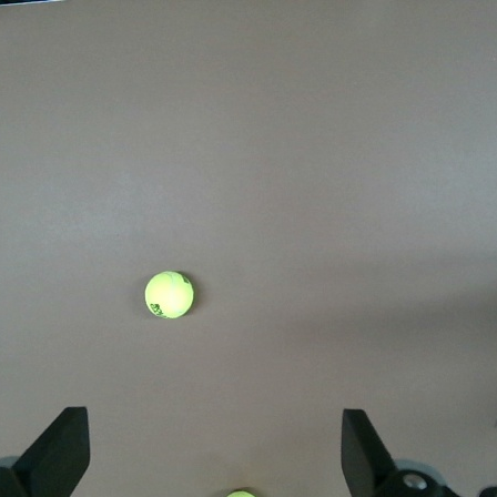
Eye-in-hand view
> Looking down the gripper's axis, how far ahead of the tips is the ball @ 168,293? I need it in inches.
17.0 inches ahead.
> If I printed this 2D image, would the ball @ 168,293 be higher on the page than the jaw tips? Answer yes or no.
Yes.
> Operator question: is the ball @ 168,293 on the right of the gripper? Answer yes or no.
No
